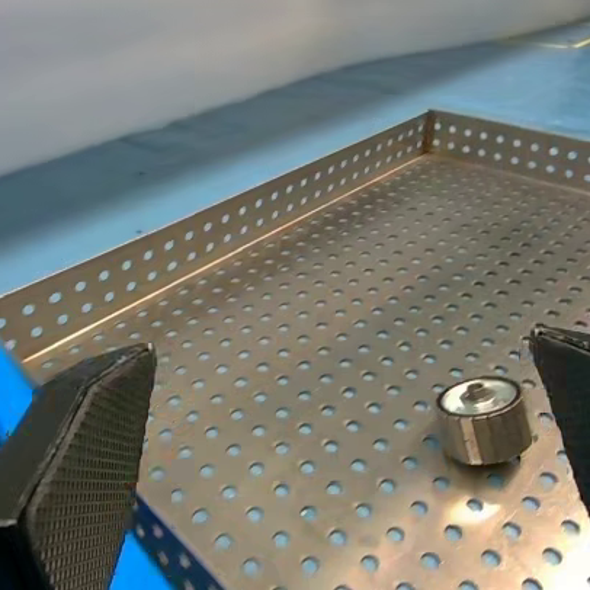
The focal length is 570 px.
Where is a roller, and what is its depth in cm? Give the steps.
Position in the image: (483, 419)
Endpoints: (439, 431), (526, 413)
Span in pixels = √((526 - 439)² + (431 - 413)²) = 89 px
Real span ≈ 3.5 cm
Distance = focal length · real span / span in pixels = 570 · 3.5 / 89 = 22.4 cm
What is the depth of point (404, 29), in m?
0.787
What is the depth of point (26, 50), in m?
0.484
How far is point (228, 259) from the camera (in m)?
0.386
